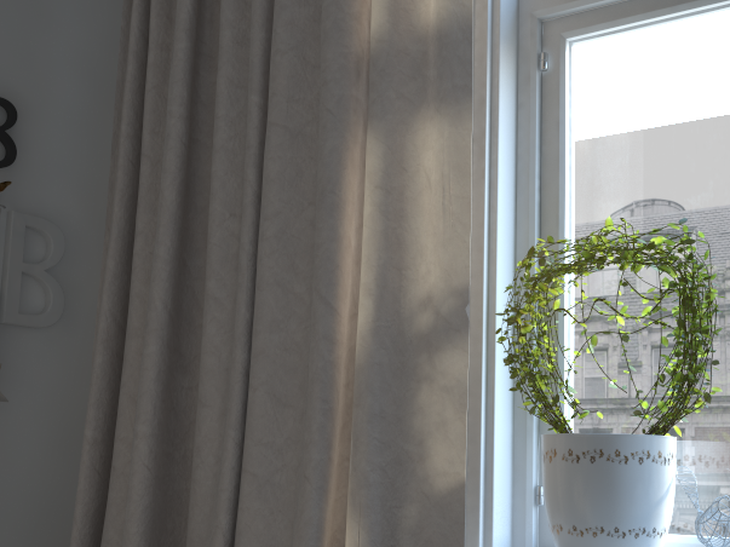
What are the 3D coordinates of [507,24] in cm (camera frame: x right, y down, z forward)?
(27, -46, 201)

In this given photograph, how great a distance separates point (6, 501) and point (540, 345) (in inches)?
46.2

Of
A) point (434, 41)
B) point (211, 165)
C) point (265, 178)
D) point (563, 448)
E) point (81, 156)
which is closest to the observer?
point (563, 448)

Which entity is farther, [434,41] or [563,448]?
[434,41]

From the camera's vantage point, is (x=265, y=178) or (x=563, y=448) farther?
(x=265, y=178)

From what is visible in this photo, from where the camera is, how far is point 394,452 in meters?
1.69

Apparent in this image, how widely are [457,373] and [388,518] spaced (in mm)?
251

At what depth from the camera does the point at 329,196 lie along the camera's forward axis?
5.86ft

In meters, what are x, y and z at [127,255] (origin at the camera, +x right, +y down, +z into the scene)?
(-0.47, -0.03, 2.15)

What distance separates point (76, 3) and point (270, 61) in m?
0.77

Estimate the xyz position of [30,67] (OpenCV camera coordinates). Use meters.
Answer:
(-0.72, -0.45, 2.40)

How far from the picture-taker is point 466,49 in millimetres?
1749

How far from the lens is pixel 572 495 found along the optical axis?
1616 mm

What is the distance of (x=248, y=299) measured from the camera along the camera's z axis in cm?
190

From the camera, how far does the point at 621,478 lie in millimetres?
1589

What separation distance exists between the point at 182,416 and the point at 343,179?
56 centimetres

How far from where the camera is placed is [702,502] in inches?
67.8

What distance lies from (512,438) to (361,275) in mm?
425

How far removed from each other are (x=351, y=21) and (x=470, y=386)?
2.18 ft

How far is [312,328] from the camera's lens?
1750 millimetres

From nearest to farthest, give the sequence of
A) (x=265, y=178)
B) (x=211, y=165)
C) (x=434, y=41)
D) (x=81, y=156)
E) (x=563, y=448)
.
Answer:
(x=563, y=448), (x=434, y=41), (x=265, y=178), (x=211, y=165), (x=81, y=156)

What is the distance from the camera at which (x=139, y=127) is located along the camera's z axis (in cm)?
221

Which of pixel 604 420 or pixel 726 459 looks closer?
pixel 726 459
